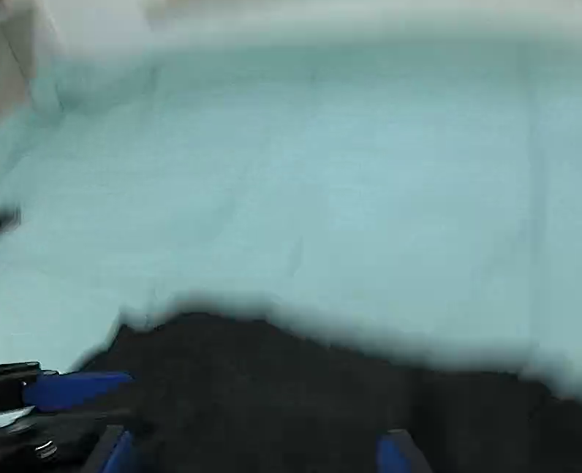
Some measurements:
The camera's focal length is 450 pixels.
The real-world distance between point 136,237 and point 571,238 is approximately 53.2 centimetres.
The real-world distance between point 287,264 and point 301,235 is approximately 4.5 centimetres.
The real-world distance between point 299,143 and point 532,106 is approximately 36.5 centimetres.
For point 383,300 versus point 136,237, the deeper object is point 136,237.
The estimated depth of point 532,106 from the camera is 60.3 centimetres.
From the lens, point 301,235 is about 51.3 centimetres away.
